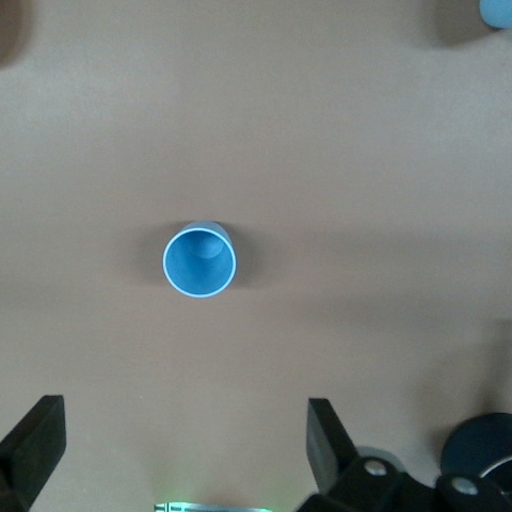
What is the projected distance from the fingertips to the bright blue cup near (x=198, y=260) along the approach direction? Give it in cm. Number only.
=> 38.4
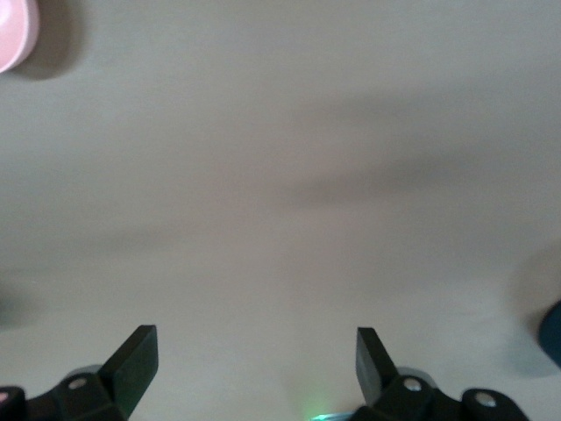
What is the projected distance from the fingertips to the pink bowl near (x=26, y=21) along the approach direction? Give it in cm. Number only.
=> 18.9
